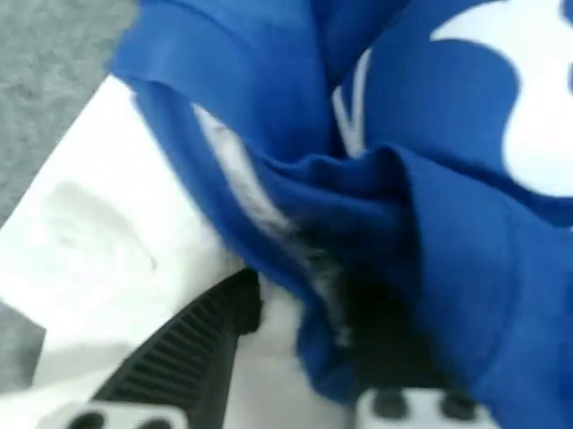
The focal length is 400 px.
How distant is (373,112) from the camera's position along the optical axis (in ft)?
0.400

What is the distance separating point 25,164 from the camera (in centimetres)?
11.4

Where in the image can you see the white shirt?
(99,232)

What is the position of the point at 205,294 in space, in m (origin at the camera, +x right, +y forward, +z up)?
(-0.022, 0.113, -0.023)

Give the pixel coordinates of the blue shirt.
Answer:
(447, 223)

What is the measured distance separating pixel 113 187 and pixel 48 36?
0.045 metres

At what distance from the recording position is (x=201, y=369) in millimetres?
90

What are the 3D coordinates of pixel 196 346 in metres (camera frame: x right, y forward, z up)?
(-0.021, 0.096, -0.031)

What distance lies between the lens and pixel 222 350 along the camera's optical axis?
0.098 m

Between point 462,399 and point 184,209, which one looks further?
point 184,209

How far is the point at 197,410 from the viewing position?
0.080m

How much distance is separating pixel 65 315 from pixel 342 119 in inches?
3.98

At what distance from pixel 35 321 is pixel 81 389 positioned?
0.024m

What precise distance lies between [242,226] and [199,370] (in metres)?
0.042

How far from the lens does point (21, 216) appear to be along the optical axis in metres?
0.115

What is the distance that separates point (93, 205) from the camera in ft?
0.385

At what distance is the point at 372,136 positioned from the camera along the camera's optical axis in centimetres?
12.2

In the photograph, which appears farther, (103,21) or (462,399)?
(103,21)
